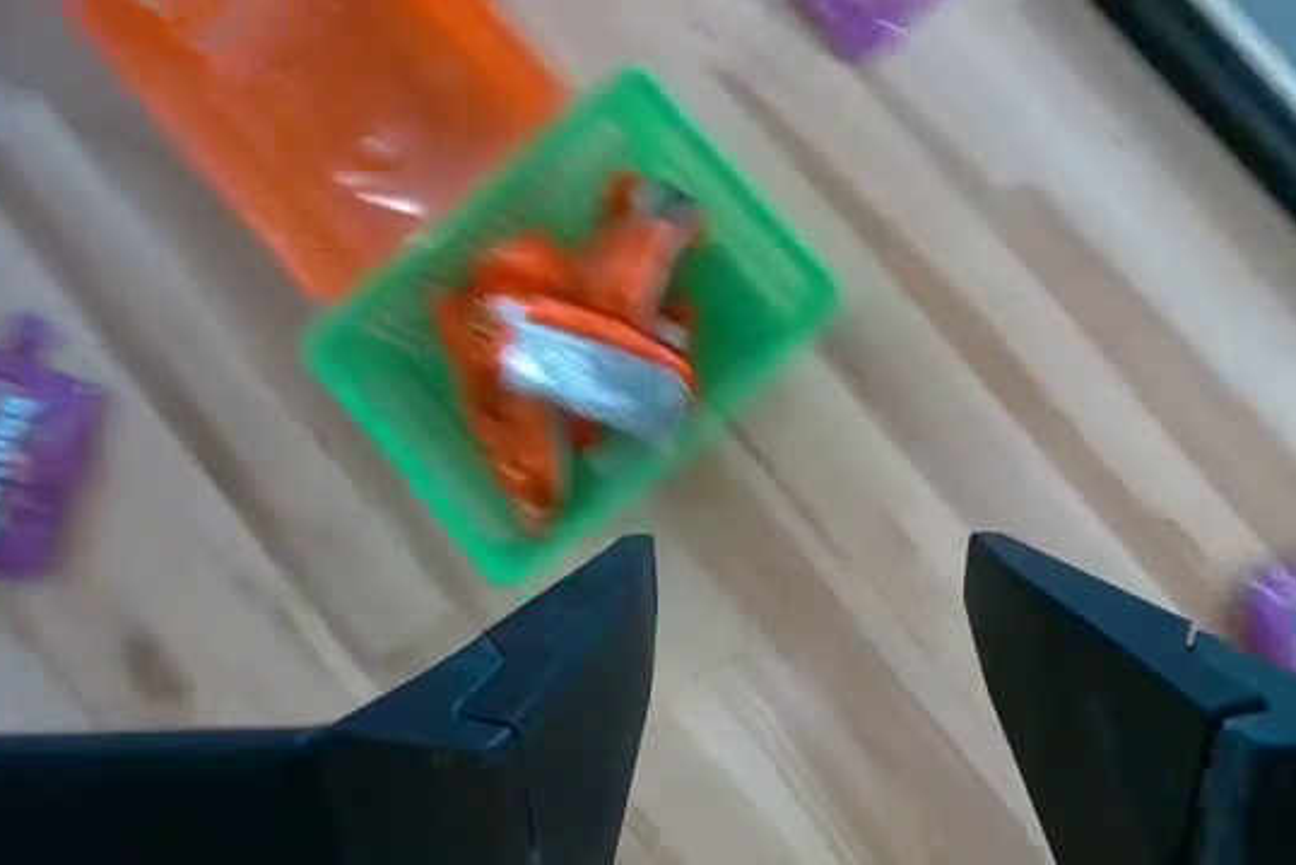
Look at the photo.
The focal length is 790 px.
Any idea how wide the green bucket seen at (755, 283) is?
1. 10.7 inches
2. 5.9 inches

2.

Say the depth of the green bucket seen at (755, 283).
1. 12.3 inches
2. 20.7 inches

1.

The orange bucket seen at (343, 104) — depth?
1. 12.8 inches
2. 25.6 inches
3. 18.1 inches
4. 9.1 inches

1.

